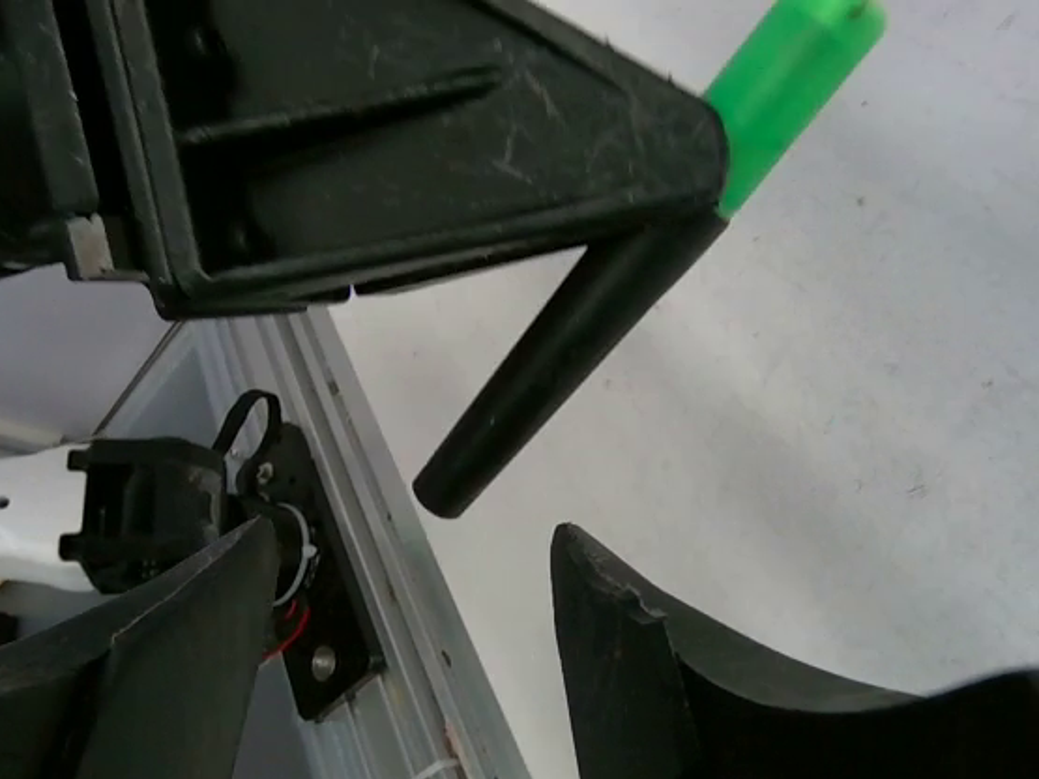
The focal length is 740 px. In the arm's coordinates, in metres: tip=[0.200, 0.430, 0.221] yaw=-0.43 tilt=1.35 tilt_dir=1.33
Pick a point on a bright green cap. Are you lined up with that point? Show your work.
Bright green cap: pixel (805, 47)
Going straight down, the gripper lands at: (748, 652)
Gap right in the picture ≈ 0.090 m
Gap up in the picture ≈ 0.054 m
Picture right, in the arm's axes = (cos(yaw), sin(yaw)) = (cos(-0.43), sin(-0.43)) = (0.909, -0.417)
Picture up, in the arm's axes = (-sin(yaw), cos(yaw)) = (0.417, 0.909)
Move = gap right × picture right + gap up × picture up = 0.090 × (0.909, -0.417) + 0.054 × (0.417, 0.909) = (0.104, 0.012) m
New position = tip + move = (0.200, 0.430) + (0.104, 0.012) = (0.304, 0.442) m
Distance to move = √(0.104² + 0.012²) = 0.105 m
Lined up (within 0.02 m)? 0.105 ≥ 0.02, so no
